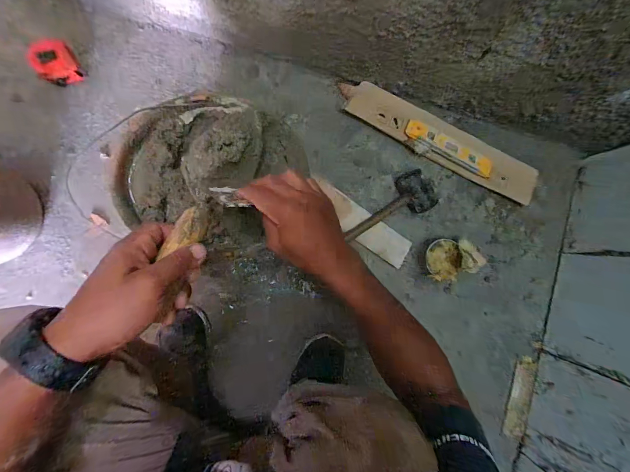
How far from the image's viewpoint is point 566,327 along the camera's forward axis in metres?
0.737

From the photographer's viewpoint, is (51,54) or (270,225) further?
(51,54)

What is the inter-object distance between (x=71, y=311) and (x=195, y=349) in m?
0.414

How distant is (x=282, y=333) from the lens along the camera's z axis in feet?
2.098

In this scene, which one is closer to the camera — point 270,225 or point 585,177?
point 270,225

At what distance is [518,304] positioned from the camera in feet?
2.331

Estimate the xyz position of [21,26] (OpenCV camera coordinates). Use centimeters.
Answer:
(-56.6, -40.4, 57.6)

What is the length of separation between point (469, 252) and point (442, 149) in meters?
0.242

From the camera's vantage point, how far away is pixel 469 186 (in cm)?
70.8

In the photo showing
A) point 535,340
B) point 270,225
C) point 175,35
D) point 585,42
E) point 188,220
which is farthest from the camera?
point 535,340

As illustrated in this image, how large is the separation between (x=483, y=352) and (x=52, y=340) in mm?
788

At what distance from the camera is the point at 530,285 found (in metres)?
0.712

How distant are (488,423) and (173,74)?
1.043 meters

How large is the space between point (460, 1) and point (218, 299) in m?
0.657

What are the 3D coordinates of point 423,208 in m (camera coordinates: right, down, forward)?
(0.232, -0.060, 0.639)

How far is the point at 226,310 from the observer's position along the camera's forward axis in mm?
637

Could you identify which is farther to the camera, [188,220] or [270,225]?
[270,225]

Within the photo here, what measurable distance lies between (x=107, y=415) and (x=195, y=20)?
0.680m

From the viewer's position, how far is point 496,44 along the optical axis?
0.485 metres

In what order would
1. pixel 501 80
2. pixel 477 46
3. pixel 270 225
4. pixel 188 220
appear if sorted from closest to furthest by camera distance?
pixel 188 220 → pixel 270 225 → pixel 477 46 → pixel 501 80

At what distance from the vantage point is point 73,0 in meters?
0.592

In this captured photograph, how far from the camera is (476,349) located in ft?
2.310

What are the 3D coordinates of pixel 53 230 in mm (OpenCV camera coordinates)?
(-535, -10, 612)
